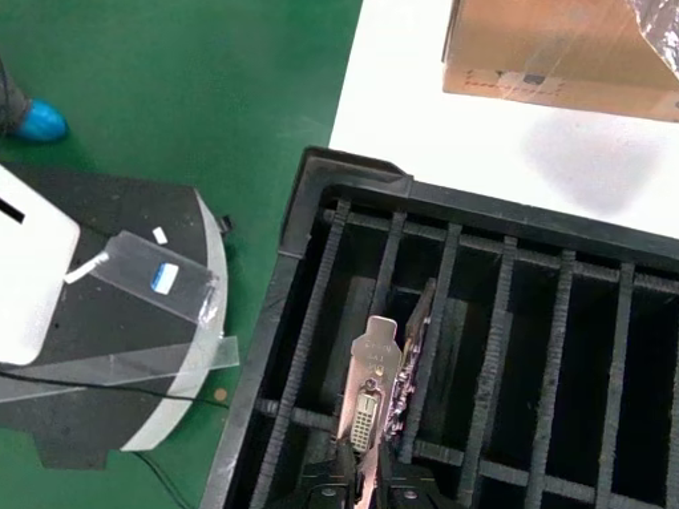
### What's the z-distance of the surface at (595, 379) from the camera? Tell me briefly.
The range from the camera to the surface at (595, 379) is 343 mm.

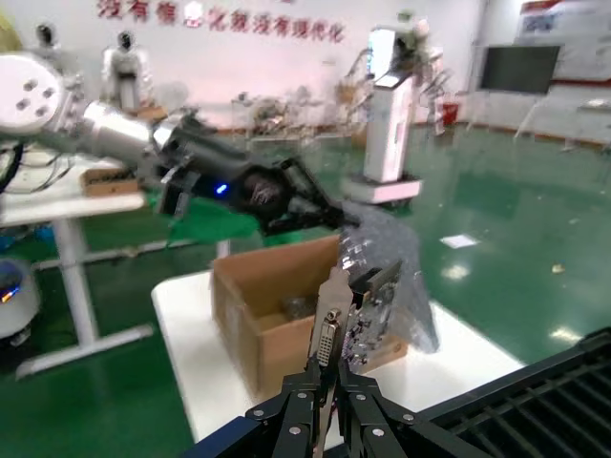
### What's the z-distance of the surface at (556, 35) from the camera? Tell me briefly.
The range from the camera to the surface at (556, 35) is 5865 mm.

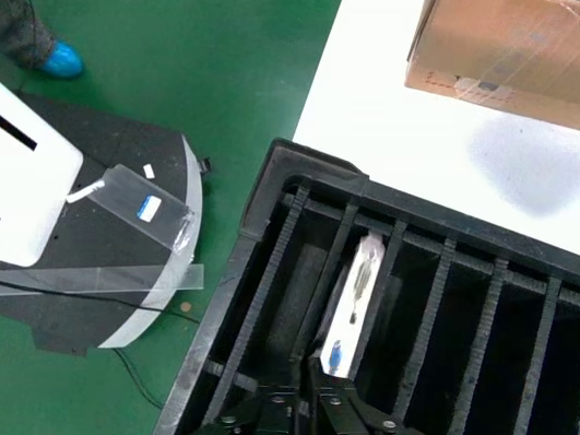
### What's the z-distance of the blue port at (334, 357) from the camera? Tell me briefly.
The range from the camera to the blue port at (334, 357) is 305 mm.

